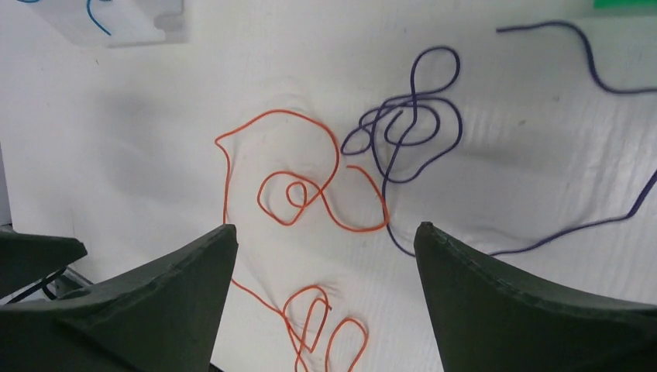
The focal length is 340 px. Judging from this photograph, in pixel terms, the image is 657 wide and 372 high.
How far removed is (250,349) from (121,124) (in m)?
0.25

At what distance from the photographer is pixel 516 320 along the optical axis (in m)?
0.07

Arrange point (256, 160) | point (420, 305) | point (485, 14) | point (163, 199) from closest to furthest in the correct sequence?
point (485, 14) < point (420, 305) < point (256, 160) < point (163, 199)

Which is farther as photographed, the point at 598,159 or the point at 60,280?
the point at 60,280

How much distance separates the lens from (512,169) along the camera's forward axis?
0.551ft

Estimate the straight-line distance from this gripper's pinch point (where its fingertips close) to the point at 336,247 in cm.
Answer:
8.4

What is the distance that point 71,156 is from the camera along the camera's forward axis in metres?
0.40

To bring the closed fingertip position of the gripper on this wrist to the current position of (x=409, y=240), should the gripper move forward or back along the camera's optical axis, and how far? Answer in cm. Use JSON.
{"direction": "forward", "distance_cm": 5.3}

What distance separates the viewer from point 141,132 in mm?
320

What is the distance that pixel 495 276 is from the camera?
0.281 feet

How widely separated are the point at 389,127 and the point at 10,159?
59.0cm

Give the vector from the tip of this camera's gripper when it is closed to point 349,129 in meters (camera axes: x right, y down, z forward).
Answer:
(0.014, -0.055, 0.061)

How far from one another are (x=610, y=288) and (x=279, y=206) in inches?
7.74

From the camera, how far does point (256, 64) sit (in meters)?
0.24

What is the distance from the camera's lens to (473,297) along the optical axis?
0.295 feet

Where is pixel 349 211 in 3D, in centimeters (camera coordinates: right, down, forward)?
(1.3, 1.5, 22.0)

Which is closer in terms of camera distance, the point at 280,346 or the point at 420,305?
the point at 420,305

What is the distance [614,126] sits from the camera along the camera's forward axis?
145mm

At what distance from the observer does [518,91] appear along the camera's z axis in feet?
0.53

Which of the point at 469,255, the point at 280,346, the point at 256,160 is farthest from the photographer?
the point at 280,346

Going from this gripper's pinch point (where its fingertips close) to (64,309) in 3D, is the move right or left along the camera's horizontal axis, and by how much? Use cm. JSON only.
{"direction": "left", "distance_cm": 4.1}

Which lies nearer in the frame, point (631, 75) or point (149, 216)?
point (631, 75)

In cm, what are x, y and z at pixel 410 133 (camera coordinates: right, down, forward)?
(4.6, -3.2, 19.1)

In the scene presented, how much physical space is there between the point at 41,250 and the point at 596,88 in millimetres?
354

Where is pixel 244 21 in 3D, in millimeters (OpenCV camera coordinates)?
(-60, -119, 235)

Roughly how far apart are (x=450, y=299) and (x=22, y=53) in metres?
0.56

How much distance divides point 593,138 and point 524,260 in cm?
6.7
